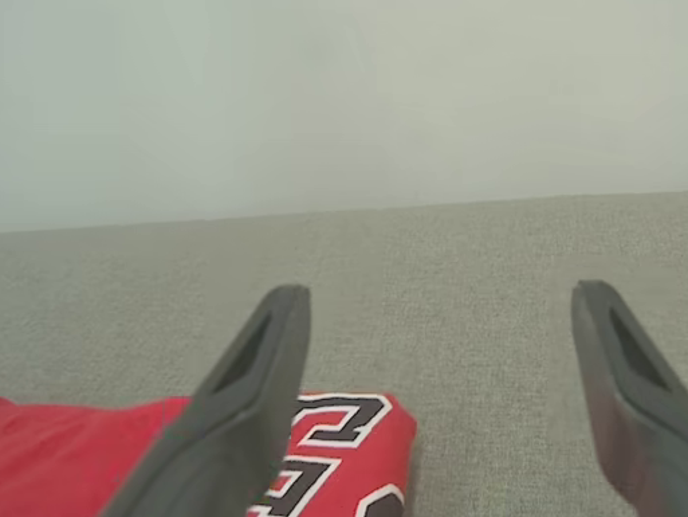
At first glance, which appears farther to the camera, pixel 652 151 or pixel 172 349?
pixel 652 151

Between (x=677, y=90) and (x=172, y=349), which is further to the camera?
(x=677, y=90)

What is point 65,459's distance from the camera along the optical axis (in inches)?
10.07

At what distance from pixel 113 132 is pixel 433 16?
328mm

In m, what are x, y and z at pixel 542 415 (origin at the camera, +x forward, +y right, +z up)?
(0.256, 0.079, -0.063)

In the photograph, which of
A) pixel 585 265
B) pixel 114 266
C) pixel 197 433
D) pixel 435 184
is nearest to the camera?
pixel 197 433

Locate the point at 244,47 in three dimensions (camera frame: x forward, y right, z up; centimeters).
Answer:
(60.8, -8.4, 18.4)

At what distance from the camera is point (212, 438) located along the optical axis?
0.272ft

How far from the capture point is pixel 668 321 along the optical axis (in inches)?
11.32

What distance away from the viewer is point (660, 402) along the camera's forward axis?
0.078 m

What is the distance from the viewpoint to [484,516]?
0.223 m

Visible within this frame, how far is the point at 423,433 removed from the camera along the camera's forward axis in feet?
0.862

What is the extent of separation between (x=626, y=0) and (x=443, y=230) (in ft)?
0.848

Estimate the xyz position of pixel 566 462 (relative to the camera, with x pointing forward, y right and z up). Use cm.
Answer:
(23.3, 8.2, -7.6)

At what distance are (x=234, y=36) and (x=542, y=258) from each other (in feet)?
1.214

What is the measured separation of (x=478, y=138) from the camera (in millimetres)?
591

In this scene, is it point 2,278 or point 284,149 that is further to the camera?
point 284,149

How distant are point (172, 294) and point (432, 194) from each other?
0.292 m

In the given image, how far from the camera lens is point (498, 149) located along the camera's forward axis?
590mm

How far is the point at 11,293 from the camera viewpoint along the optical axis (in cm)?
45.8

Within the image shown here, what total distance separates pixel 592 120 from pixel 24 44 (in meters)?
0.517

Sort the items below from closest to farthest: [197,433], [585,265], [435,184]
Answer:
[197,433]
[585,265]
[435,184]

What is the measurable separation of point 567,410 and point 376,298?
5.17 inches
